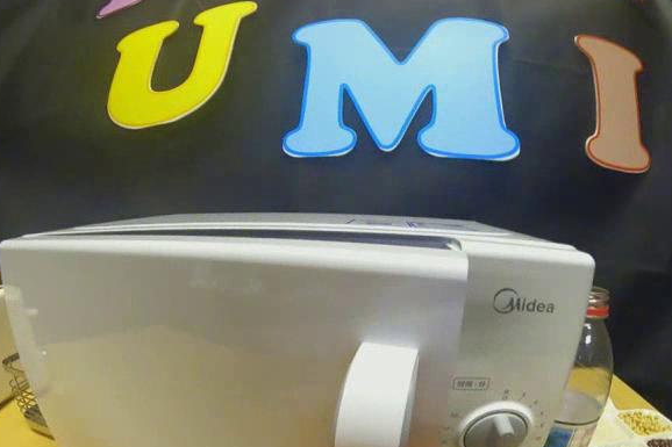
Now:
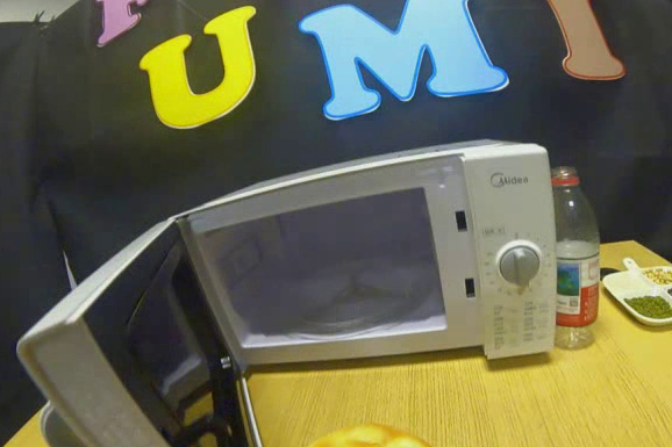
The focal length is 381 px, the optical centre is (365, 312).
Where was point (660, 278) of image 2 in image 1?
[640, 425]
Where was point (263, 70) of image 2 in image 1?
[234, 77]
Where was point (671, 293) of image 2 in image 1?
[651, 445]
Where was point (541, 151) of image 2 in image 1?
[583, 262]
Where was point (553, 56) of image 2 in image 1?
[578, 131]
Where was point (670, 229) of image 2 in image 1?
[648, 356]
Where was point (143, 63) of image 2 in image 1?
[122, 44]
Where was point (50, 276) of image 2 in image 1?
out of view
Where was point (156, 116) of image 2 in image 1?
[106, 107]
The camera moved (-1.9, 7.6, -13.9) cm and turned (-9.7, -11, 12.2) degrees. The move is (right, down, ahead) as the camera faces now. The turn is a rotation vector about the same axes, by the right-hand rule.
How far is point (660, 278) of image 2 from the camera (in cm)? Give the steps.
Match in image 1: (640, 425)
Lens distortion: too large to triangulate
Estimated depth ≈ 44.6 cm
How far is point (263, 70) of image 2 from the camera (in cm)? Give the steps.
Match in image 1: (234, 77)
Lens distortion: too large to triangulate
Estimated depth ≈ 59.3 cm
